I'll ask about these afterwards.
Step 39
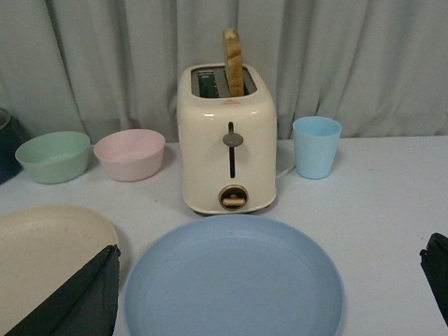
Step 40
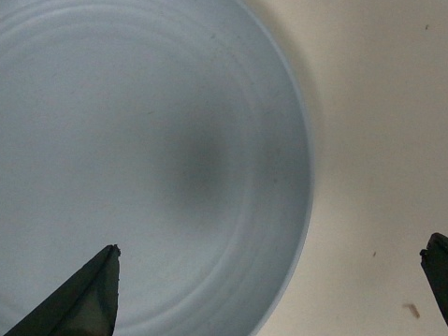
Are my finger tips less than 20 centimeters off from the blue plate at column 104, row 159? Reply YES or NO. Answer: YES.
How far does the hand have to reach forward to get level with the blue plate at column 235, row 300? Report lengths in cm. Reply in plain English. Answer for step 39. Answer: Roughly 19.1 centimeters.
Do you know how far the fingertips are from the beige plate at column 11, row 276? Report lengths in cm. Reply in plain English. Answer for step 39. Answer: 43.4 centimeters in a straight line.
